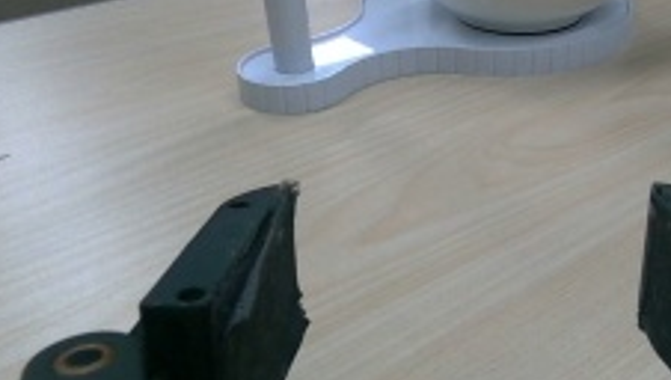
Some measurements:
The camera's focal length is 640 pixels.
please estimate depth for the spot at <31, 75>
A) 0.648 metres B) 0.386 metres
B)

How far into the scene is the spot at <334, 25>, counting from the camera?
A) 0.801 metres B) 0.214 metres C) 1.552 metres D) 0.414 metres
D)

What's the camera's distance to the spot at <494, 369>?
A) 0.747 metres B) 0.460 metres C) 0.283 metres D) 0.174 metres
D)

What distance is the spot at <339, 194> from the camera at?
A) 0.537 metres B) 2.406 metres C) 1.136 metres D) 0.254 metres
D)

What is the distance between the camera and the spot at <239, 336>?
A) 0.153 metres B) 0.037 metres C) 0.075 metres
C)

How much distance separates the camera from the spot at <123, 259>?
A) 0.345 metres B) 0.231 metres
B)

